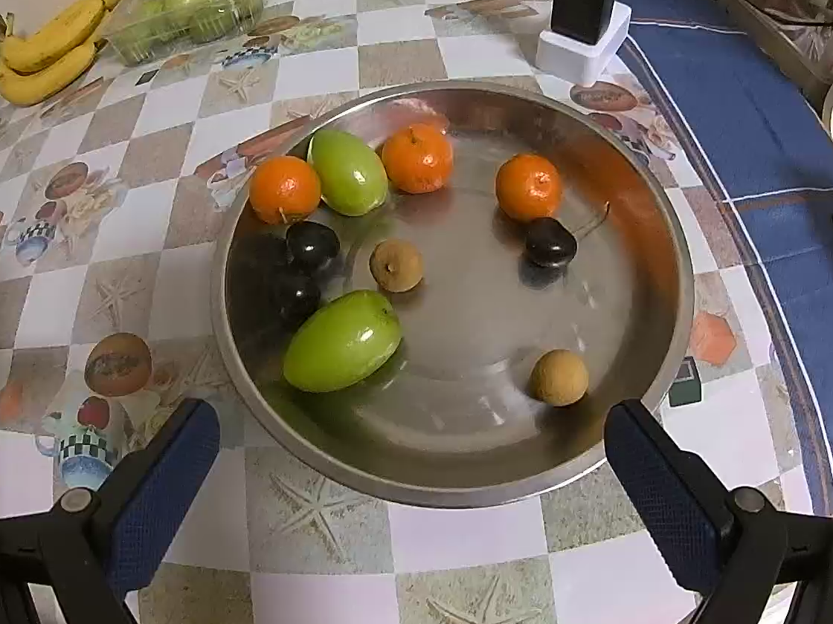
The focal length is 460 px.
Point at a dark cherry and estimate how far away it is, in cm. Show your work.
Position in the image: (549, 244)
Edge pixels: (549, 269), (551, 217)
Apparent size = √((551 - 549)² + (269 - 217)²) = 52 px
Real size ≈ 2.7 cm
Depth = focal length × real size / apparent size = 460 × 2.7 / 52 = 23.9 cm
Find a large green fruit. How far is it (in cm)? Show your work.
Position in the image: (341, 342)
Edge pixels: (297, 389), (389, 301)
Apparent size = √((389 - 297)² + (389 - 301)²) = 127 px
Real size ≈ 5.7 cm
Depth = focal length × real size / apparent size = 460 × 5.7 / 127 = 20.6 cm
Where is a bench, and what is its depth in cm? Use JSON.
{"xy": [471, 543], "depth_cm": 17.1}
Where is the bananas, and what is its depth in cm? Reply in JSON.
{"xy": [54, 45], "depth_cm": 36.4}
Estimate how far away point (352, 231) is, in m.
0.256
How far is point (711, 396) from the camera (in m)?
0.189
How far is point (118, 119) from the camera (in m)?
0.342
